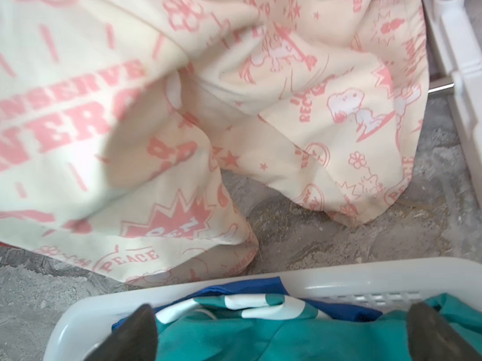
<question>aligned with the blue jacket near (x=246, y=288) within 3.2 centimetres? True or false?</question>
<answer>False.</answer>
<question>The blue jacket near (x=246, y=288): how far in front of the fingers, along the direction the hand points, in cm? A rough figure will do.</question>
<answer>6</answer>
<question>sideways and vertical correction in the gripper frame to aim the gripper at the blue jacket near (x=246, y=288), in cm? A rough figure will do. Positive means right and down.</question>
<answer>(-3, 6)</answer>
